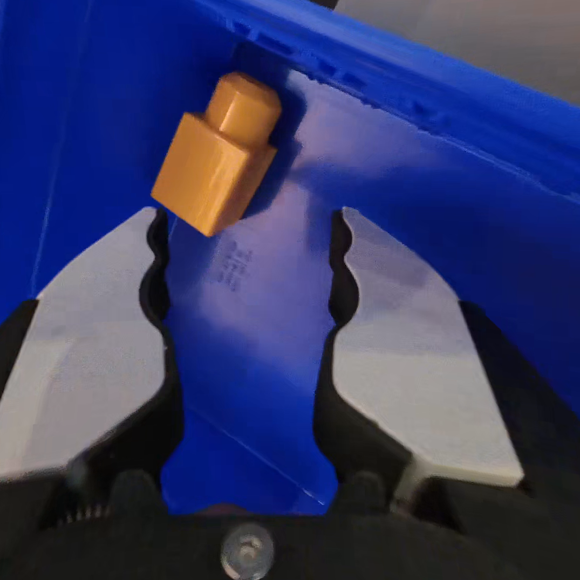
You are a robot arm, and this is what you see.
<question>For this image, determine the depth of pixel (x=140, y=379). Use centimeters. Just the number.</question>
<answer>7.3</answer>
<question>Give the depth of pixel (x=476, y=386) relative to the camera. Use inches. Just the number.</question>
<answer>3.1</answer>
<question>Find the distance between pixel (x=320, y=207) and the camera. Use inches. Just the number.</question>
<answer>7.3</answer>
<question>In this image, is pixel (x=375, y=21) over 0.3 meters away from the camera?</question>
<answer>No</answer>
